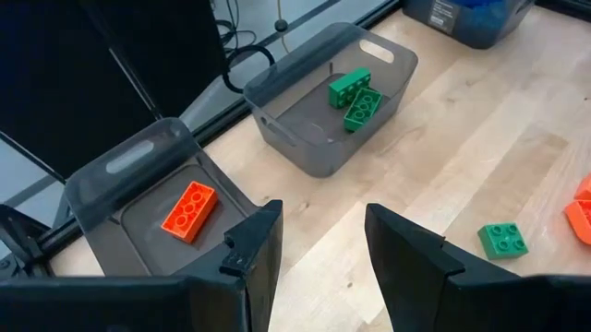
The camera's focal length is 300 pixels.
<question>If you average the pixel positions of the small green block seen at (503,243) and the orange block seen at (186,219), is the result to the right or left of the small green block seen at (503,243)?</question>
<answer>left</answer>
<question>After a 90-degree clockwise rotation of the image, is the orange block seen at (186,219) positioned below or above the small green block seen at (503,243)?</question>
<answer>above</answer>
